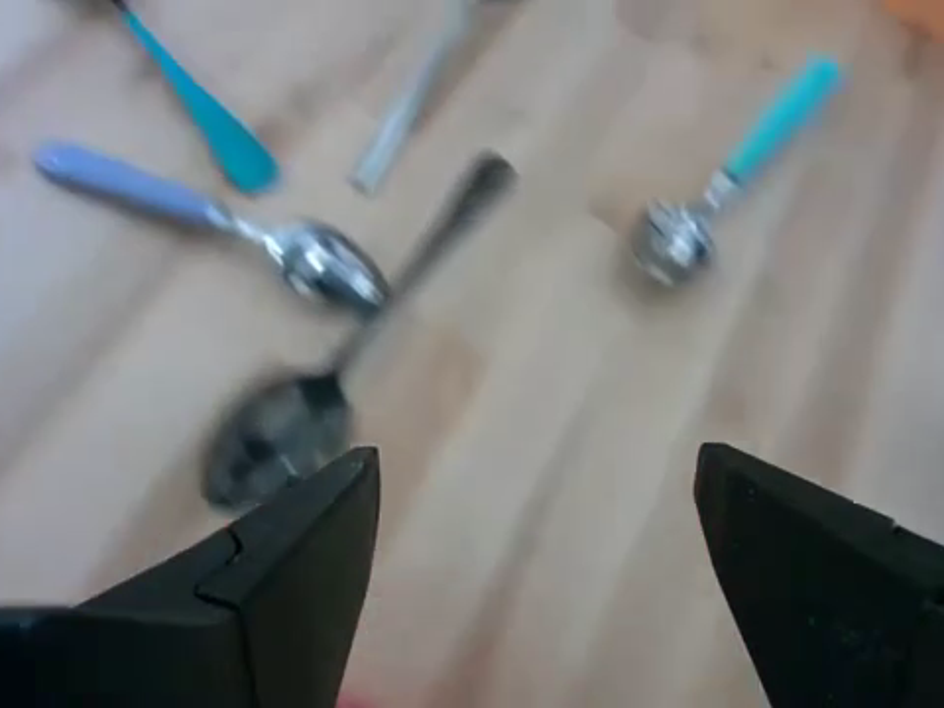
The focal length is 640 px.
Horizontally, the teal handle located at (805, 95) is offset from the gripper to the right.
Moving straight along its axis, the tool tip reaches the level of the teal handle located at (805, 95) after 28 centimetres.
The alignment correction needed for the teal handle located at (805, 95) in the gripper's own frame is 17 centimetres to the right and 7 centimetres up.
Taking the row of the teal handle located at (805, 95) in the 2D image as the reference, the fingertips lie below it.
